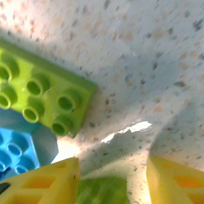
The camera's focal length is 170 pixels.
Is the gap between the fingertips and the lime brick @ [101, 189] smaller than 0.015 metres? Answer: No
